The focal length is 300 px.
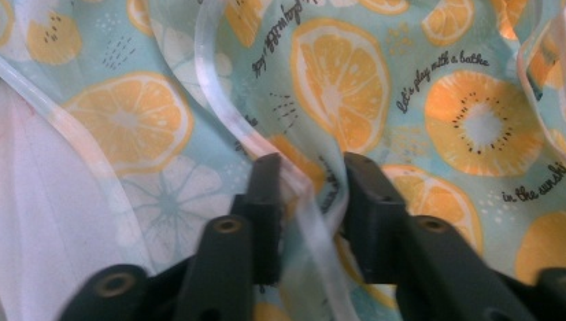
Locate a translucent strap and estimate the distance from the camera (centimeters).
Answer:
(317, 229), 8.5 centimeters

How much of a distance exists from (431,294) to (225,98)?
0.09m

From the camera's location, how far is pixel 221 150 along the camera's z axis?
4.14 inches

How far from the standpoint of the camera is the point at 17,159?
0.328 feet

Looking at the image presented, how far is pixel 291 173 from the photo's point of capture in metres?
0.10

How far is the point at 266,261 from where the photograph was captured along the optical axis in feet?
0.26

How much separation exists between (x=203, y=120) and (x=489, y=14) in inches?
5.24

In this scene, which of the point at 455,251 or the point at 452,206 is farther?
the point at 452,206

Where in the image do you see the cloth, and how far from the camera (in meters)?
(337,73), 0.115 meters

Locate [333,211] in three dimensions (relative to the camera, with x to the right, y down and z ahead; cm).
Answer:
(1.5, 1.6, 9.0)

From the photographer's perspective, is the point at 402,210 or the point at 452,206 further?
the point at 452,206

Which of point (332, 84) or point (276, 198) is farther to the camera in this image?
point (332, 84)

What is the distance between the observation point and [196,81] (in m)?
0.12

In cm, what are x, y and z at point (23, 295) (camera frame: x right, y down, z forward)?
(-8.9, 4.6, 10.2)

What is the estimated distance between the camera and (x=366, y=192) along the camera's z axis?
0.08 m

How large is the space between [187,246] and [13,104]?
0.09m

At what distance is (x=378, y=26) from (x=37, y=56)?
0.432ft

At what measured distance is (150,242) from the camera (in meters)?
0.09

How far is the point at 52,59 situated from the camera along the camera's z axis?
11.7 cm
